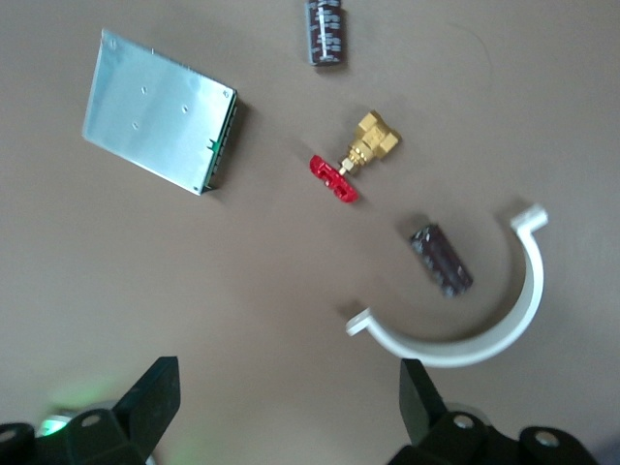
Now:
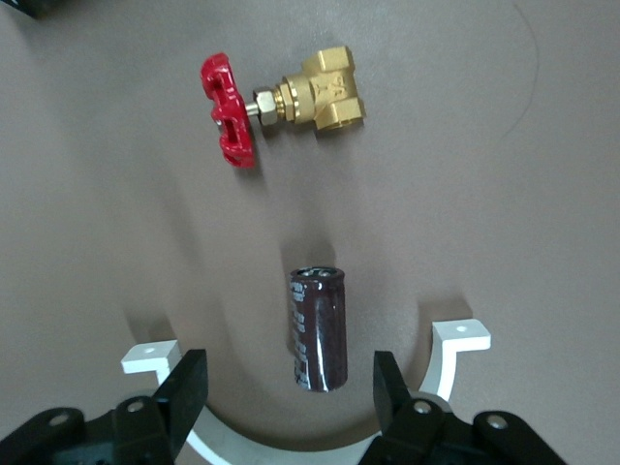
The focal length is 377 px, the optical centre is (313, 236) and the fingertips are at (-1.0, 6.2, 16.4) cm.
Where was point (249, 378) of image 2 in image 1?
[418, 308]
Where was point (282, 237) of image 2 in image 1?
[393, 223]
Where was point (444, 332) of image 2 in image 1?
[517, 223]
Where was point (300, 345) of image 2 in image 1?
[435, 275]
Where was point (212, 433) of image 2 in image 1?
[416, 346]
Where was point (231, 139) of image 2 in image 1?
[342, 193]
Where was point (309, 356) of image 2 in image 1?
[443, 278]
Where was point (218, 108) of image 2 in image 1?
[330, 183]
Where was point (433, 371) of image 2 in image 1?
[524, 250]
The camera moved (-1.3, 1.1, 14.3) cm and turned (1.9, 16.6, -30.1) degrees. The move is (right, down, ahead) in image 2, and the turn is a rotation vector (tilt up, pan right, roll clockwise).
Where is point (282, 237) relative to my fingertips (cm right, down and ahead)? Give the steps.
Same point in image 1: (393, 223)
Lens distortion: small
With the camera's turn undone = (393, 223) rotated by (-1.9, -16.6, 30.1) degrees = (280, 248)
Shift in y = 248 - 237 = 11 px
Pixels from centre = 248 - 236 = 12 px
Depth = (focal length · move down - pixels from centre · move ahead) / shift = (377 · 1.1 - 12 · 14.3) / 11 = (414.7 - 171.6) / 11 = 243.1 / 11 = 22.1 cm
Right of the camera = (x - centre x) · depth / focal length = (282 - 313) · 22.1 / 377 = -1.8 cm
Down from the camera = (y - centre y) · depth / focal length = (237 - 236) · 22.1 / 377 = 0.1 cm
Offset = (right, down, depth) - fingertips = (-1.8, 0.1, 22.1) - (-1.0, 6.2, 16.4) = (-0.8, -6.1, 5.7) cm
Would closing now pinch that exact spot? no
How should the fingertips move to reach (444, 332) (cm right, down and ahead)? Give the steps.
Same point in image 1: (517, 223)
Lens distortion: small
With the camera's turn undone = (517, 223) rotated by (-1.9, -16.6, 30.1) degrees = (375, 303)
Shift in x = 375 - 444 = -69 px
Pixels from centre = 375 - 313 = 62 px
Depth = (focal length · move right - pixels from centre · move ahead) / shift = (377 · (-1.3) - 62 · 14.3) / (-69) = (-490.1 - 886.6) / (-69) = -1376.7 / (-69) = 20.0 cm
Right of the camera = (x - centre x) · depth / focal length = (444 - 313) · 20.0 / 377 = 6.9 cm
Down from the camera = (y - centre y) · depth / focal length = (332 - 236) · 20.0 / 377 = 5.1 cm
Offset = (right, down, depth) - fingertips = (6.9, 5.1, 20.0) - (-1.0, 6.2, 16.4) = (7.9, -1.1, 3.6) cm
Would closing now pinch that exact spot? no
